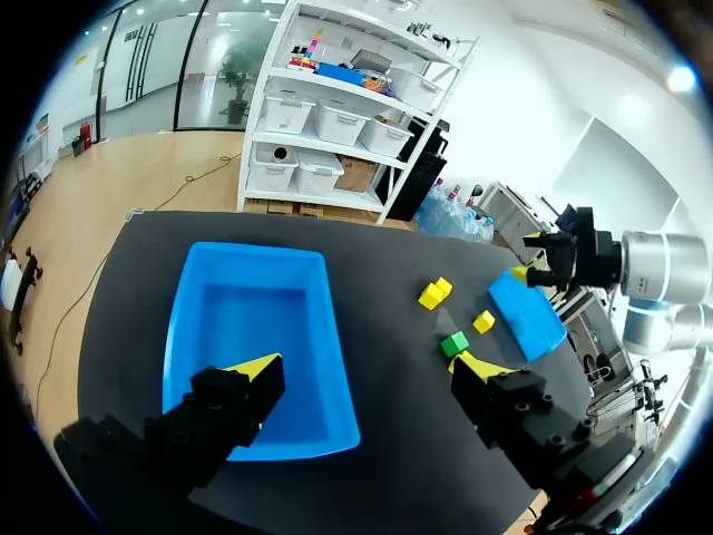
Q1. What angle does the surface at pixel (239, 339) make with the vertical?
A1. about 89 deg

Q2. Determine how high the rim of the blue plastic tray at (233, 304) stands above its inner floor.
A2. about 69 millimetres

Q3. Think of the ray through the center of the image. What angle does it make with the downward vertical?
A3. about 48 deg

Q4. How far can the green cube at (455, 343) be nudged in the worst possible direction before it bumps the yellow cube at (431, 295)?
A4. about 64 millimetres

